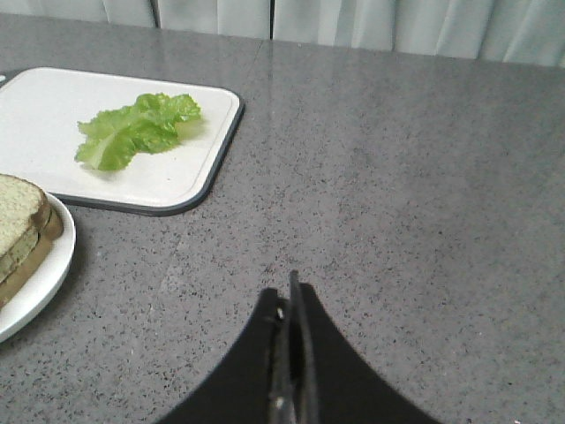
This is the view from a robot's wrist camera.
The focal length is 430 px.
Which way does the lettuce travel if it's shoved outward, away from the photo's middle, left or right? Left.
If the plate @ <40, 289> were pushed to the right in the image, would it end up nearer the photo's centre? Yes.
